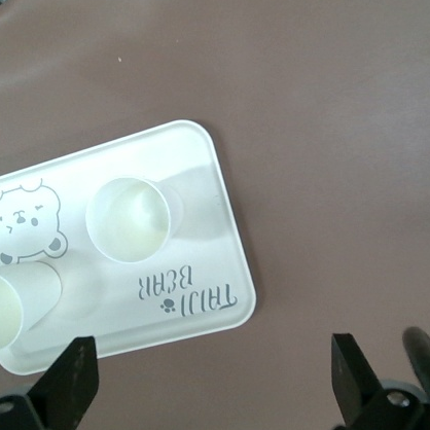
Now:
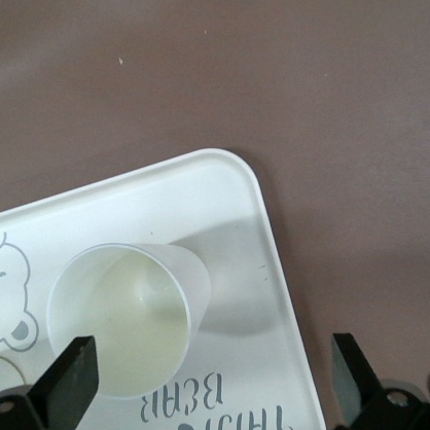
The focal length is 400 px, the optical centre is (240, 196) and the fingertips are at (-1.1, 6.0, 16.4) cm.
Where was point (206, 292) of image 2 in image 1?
[180, 213]
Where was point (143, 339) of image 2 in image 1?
[141, 240]
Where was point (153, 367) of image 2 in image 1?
[146, 261]
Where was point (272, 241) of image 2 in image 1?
[222, 180]
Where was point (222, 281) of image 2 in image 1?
[190, 206]
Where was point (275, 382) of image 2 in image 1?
[225, 269]
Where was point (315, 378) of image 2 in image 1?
[249, 266]
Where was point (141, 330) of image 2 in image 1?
[139, 235]
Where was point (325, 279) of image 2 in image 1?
[257, 205]
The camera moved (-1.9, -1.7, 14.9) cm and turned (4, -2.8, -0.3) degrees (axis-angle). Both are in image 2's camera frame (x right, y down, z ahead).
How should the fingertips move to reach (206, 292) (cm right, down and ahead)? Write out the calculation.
In image 1: (180, 213)
Lens distortion: small
With the camera's turn undone = (180, 213) rotated by (-4, 2.8, 0.3) degrees = (199, 241)
Parallax in y = 241 − 292 = -51 px
Pixels from centre = 241 − 196 = 45 px
Depth = (focal length × move down − pixels from centre × move ahead) ÷ parallax = (400 × (-1.7) − 45 × 14.9) ÷ (-51) = (-680 − 670.5) ÷ (-51) = -1350.5 ÷ (-51) = 26.5 cm
Right of the camera = (x − centre x) × depth ÷ focal length = (206 − 240) × 26.5 ÷ 400 = -2.3 cm
Down from the camera = (y − centre y) × depth ÷ focal length = (292 − 196) × 26.5 ÷ 400 = 6.4 cm
From the fingertips = (right, down, depth) − fingertips = (-2.3, 6.4, 26.5) − (-1.1, 6.0, 16.4) = (-1.2, 0.4, 10.1) cm
Between the fingers? no
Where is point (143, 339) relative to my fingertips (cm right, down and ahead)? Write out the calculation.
In image 1: (141, 240)
Lens distortion: small
With the camera's turn undone = (141, 240) rotated by (-4, 2.8, 0.3) degrees = (160, 267)
Parallax in y = 267 − 339 = -72 px
Pixels from centre = 267 − 196 = 71 px
Depth = (focal length × move down − pixels from centre × move ahead) ÷ parallax = (400 × (-1.7) − 71 × 14.9) ÷ (-72) = (-680 − 1057.9) ÷ (-72) = -1737.9 ÷ (-72) = 24.1 cm
Right of the camera ≈ -5.9 cm
Down from the camera ≈ 8.8 cm
From the fingertips = (right, down, depth) − fingertips = (-5.9, 8.8, 24.1) − (-1.1, 6.0, 16.4) = (-4.8, 2.8, 7.7) cm
Between the fingers? no
